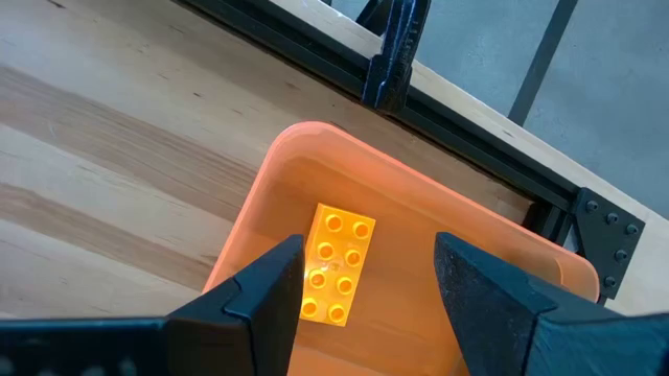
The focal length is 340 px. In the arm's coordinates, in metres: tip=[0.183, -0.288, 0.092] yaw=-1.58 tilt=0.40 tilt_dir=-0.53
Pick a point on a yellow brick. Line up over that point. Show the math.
Yellow brick: at (337, 264)
Spot straight below the gripper: (330, 219)
Error right in the picture ≈ 0.004 m
Error up in the picture ≈ -0.025 m
Picture right, in the arm's axes = (cos(yaw), sin(yaw)) = (cos(-1.58), sin(-1.58)) = (-0.009, -1.000)
Picture up, in the arm's axes = (-sin(yaw), cos(yaw)) = (1.000, -0.009)
Move = error right × picture right + error up × picture up = 0.004 × (-0.009, -1.000) + (-0.025) × (1.000, -0.009) = (-0.025, -0.004) m
Goal = tip + move = (0.183, -0.288) + (-0.025, -0.004) = (0.158, -0.292) m
Length of the move = √((-0.025)² + (-0.004)²) = 0.025 m
Lined up before moving (within 0.02 m)? 0.025 ≥ 0.02, so no
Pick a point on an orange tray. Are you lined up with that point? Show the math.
Orange tray: at (418, 210)
Spot straight below the gripper: (330, 219)
Error right in the picture ≈ 0.063 m
Error up in the picture ≈ 0.003 m
Picture right, in the arm's axes = (cos(yaw), sin(yaw)) = (cos(-1.58), sin(-1.58)) = (-0.009, -1.000)
Picture up, in the arm's axes = (-sin(yaw), cos(yaw)) = (1.000, -0.009)
Move = error right × picture right + error up × picture up = 0.063 × (-0.009, -1.000) + 0.003 × (1.000, -0.009) = (0.002, -0.063) m
Goal = tip + move = (0.183, -0.288) + (0.002, -0.063) = (0.185, -0.351) m
Length of the move = √(0.002² + (-0.063)²) = 0.063 m
Lined up (within 0.02 m)? 0.063 ≥ 0.02, so no
